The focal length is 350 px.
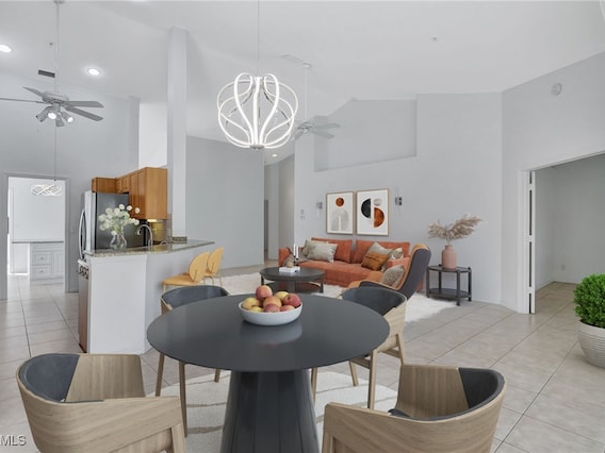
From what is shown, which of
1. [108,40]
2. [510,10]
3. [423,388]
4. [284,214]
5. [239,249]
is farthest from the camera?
[284,214]

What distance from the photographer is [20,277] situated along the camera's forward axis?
781 centimetres

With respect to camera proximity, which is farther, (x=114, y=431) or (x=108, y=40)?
(x=108, y=40)

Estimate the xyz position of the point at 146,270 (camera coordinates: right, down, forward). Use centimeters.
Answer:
(-154, 43, 336)

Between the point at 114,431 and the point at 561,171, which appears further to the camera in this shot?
the point at 561,171

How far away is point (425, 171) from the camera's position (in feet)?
20.1

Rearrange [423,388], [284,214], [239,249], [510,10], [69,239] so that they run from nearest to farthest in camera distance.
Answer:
[423,388] → [510,10] → [69,239] → [239,249] → [284,214]

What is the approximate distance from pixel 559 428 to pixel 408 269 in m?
1.80

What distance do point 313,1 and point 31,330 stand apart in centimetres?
496

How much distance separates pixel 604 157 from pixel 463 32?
418 centimetres

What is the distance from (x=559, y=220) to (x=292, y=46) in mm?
6129

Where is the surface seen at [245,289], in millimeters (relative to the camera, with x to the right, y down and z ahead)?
(-1009, 1118, 6071)

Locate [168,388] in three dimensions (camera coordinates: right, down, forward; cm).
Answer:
(-100, 121, 256)

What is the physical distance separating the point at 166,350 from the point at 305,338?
0.54 metres

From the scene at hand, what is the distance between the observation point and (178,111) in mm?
4723

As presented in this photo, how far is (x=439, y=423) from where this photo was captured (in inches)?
36.9

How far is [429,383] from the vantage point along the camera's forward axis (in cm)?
143

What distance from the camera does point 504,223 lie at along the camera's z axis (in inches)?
206

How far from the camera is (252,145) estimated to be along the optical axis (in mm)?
2843

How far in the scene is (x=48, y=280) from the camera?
282 inches

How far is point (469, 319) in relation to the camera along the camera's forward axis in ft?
14.8

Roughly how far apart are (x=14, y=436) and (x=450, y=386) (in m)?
2.46

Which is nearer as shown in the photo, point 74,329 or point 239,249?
point 74,329
